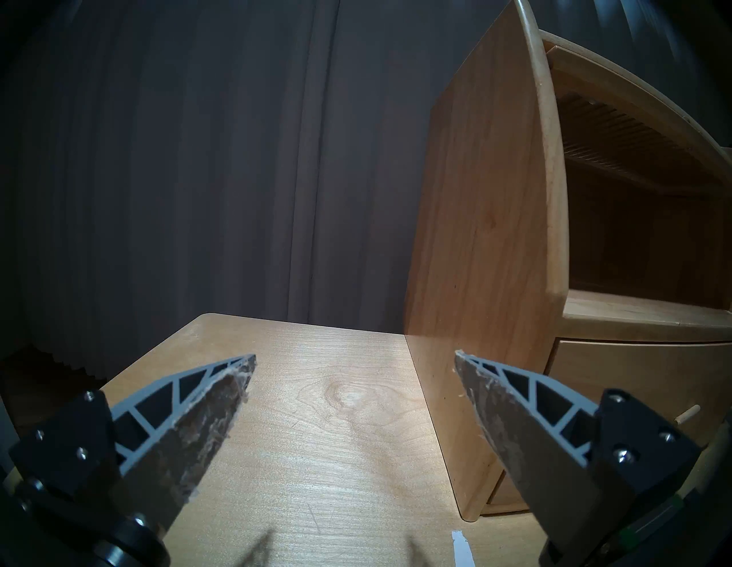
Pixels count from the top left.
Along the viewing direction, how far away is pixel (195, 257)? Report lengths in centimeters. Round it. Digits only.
98
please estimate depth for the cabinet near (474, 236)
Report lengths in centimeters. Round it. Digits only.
24
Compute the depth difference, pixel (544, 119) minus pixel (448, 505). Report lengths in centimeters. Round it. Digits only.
-6
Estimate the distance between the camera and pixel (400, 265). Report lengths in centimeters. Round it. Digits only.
100
